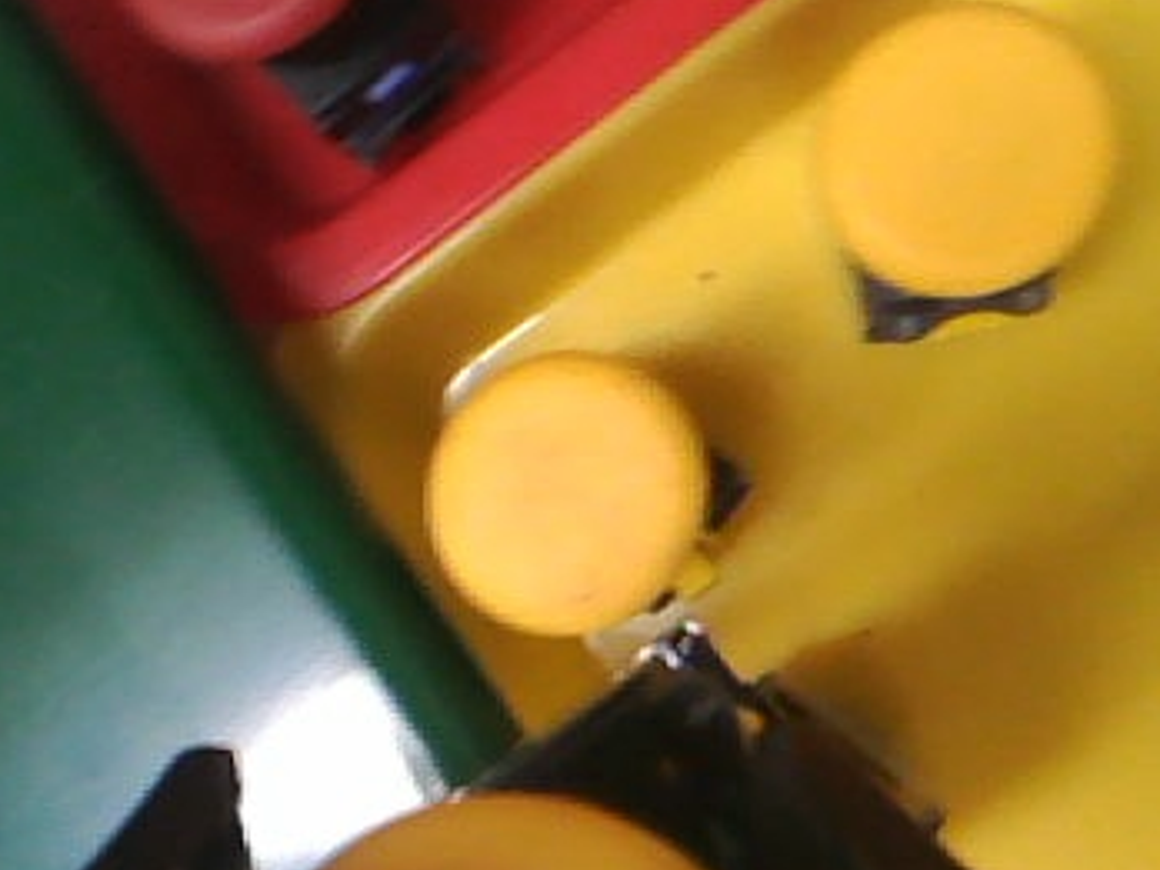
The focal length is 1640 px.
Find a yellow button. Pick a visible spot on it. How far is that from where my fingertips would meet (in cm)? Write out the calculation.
Where the fingertips would meet: at (529, 868), depth: about 11.7 cm
Yellow button: at (968, 141), depth: about 21.6 cm
Ahead = object depth - fingertip depth = 21.6 - 11.7 = 9.9 cm
Right of the fingertips: about 6.0 cm
Down from the fingertips: about -6.8 cm
Total distance = sqrt(ahead^2 + right^2 + down^2) = sqrt(9.9^2 + 6.0^2 + (-6.8)^2) = 13.4 cm
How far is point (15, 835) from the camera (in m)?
0.24
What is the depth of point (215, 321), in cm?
24.6
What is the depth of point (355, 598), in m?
0.24
